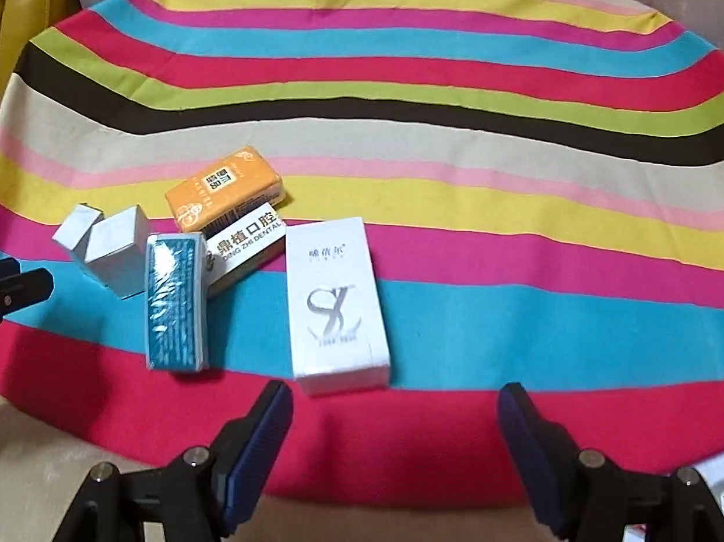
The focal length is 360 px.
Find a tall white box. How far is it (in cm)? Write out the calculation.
Location: (337, 325)
Edges: (288, 312), (378, 300)
Size in the image = √((378 − 288)² + (312 − 300)²) = 91 px
True size ≈ 4.1 cm
Depth = focal length × true size ÷ size in the image = 360 × 4.1 ÷ 91 = 16.2 cm
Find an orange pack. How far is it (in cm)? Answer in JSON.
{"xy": [220, 194], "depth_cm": 20.1}
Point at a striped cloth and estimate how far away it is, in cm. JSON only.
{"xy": [570, 184], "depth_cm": 26.5}
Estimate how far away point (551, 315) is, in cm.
20.0
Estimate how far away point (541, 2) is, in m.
0.36
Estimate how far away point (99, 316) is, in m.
0.18
